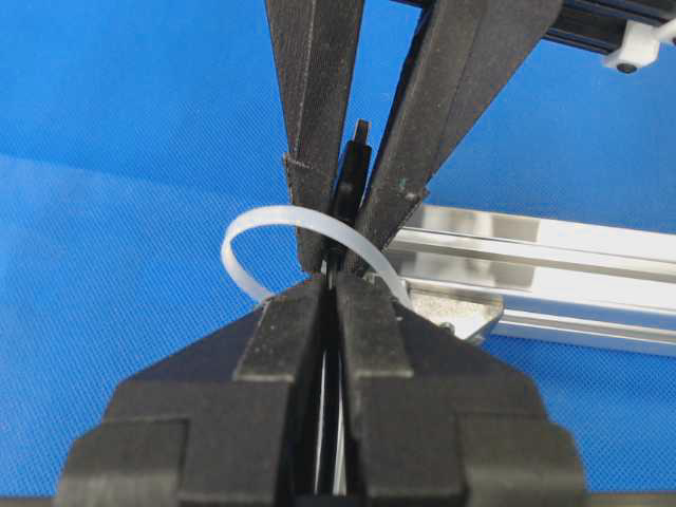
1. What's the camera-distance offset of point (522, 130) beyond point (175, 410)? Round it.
Point (522, 130) sits 16 centimetres further back.
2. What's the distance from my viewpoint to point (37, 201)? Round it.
23 centimetres, roughly.
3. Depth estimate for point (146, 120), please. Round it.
It's roughly 24 centimetres from the lens.
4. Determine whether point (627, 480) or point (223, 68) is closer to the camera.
That would be point (627, 480).
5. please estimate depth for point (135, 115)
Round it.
Estimated at 24 centimetres.
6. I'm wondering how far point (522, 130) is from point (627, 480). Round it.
Estimated: 12 centimetres.
